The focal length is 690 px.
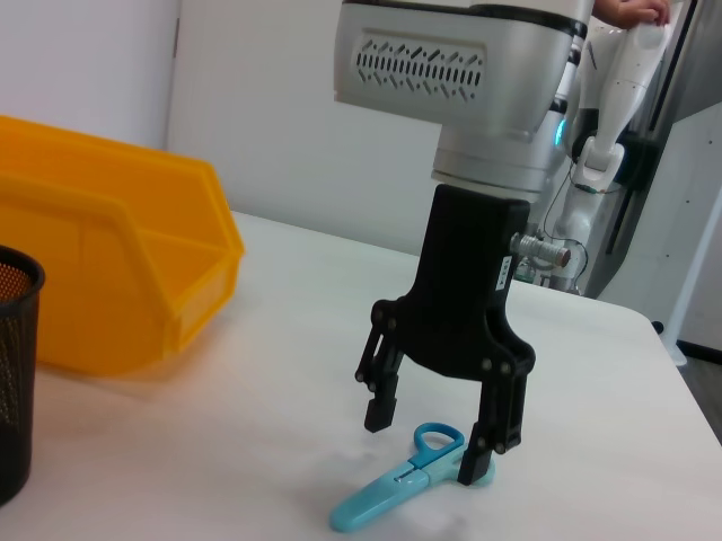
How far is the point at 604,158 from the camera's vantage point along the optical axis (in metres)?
1.725

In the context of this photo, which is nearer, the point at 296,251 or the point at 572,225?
the point at 296,251

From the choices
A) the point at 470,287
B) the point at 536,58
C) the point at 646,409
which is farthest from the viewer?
the point at 646,409

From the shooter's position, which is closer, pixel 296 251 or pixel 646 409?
pixel 646 409

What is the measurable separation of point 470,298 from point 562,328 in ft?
1.228

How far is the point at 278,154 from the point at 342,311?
286 millimetres

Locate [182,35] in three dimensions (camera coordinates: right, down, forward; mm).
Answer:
(-195, -271, 786)

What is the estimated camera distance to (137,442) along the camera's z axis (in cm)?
37.6

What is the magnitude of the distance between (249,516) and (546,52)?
0.823ft

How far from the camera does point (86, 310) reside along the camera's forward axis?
0.405 metres

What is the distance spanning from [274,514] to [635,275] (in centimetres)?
180.9

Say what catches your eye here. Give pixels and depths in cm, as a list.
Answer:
- blue scissors (402, 485): 37.4 cm

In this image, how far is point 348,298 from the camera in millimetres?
630

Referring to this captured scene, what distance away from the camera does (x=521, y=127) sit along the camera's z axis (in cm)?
28.2

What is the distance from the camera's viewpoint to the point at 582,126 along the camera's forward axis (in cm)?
189.1

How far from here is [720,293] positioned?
2663 mm

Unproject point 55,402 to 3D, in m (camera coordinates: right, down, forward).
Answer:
(-0.170, 0.074, 0.397)

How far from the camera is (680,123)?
1.798 m
